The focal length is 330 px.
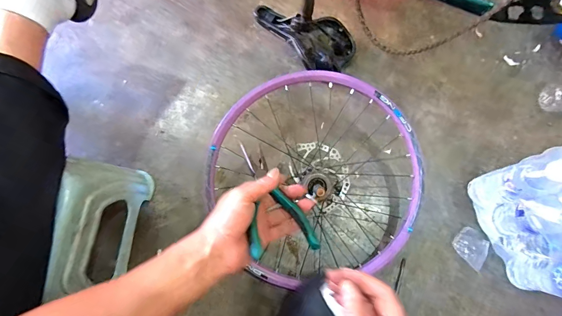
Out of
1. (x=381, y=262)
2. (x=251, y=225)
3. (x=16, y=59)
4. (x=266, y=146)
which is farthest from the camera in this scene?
(x=266, y=146)

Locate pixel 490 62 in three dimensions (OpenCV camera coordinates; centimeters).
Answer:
(50.9, -23.2, 79.6)

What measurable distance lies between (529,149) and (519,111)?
0.096m

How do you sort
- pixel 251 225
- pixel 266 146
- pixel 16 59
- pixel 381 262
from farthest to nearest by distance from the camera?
pixel 266 146, pixel 381 262, pixel 16 59, pixel 251 225

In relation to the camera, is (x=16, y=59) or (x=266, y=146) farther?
(x=266, y=146)

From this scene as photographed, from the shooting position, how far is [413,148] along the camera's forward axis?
61.9 centimetres

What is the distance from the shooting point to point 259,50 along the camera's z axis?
2.577ft

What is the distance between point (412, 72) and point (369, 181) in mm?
297

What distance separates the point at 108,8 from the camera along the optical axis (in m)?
0.812

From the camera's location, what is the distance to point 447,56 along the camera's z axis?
0.798 metres

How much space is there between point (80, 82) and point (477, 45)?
949mm

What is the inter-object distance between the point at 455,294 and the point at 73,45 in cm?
101.3

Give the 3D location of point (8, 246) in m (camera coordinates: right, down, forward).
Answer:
(-0.327, 0.106, 0.395)

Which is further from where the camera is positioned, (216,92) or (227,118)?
(216,92)

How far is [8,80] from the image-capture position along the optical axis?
0.447m

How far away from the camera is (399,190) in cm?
70.4

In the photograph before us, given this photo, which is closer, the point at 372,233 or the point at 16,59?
the point at 16,59

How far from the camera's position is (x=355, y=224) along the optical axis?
70.3 cm

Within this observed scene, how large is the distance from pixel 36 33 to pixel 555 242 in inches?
35.64

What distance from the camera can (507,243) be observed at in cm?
67.5

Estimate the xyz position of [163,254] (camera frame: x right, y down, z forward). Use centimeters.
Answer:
(-12.6, 10.4, 35.1)

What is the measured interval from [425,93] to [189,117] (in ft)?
1.816

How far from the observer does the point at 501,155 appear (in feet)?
2.409
